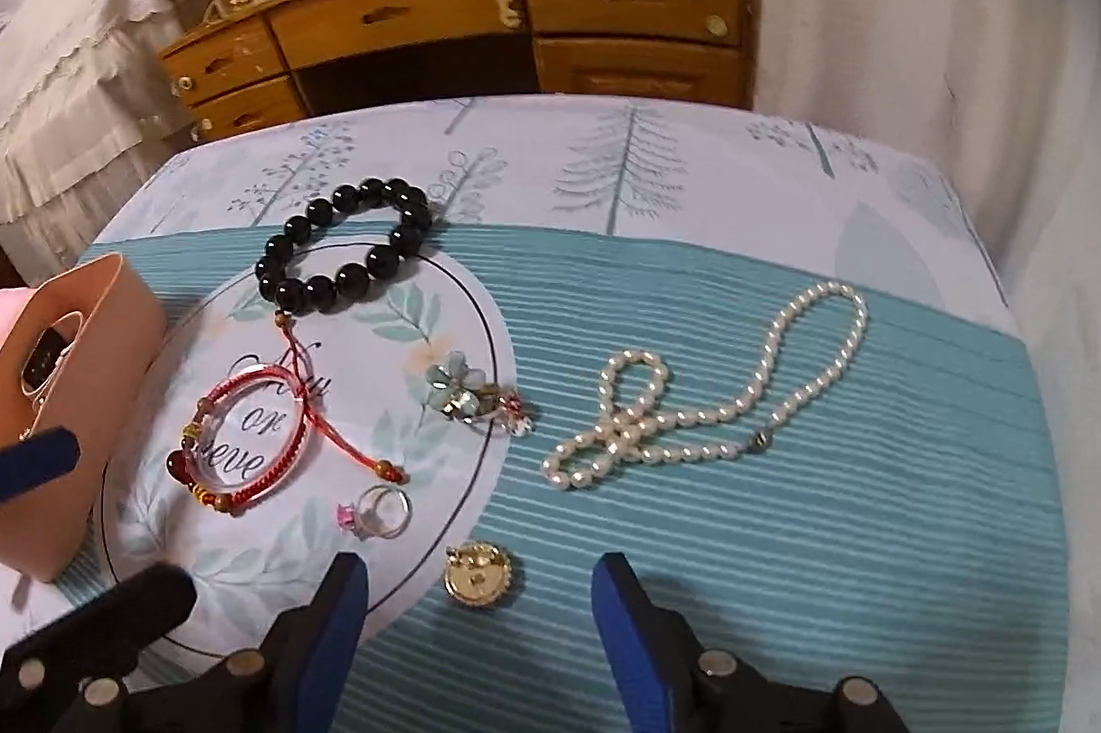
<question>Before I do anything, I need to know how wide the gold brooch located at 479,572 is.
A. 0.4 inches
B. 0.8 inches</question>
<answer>B</answer>
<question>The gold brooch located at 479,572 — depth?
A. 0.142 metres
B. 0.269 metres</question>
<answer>A</answer>
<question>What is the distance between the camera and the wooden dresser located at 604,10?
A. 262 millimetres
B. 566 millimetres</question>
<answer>B</answer>
